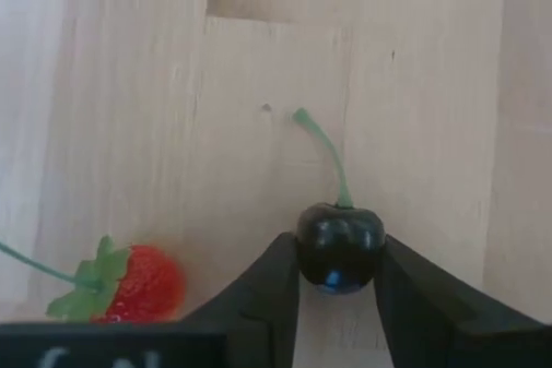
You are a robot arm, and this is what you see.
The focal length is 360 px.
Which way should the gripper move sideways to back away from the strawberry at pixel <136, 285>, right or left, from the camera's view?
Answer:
right
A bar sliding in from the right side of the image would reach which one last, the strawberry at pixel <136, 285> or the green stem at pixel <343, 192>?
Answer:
the strawberry
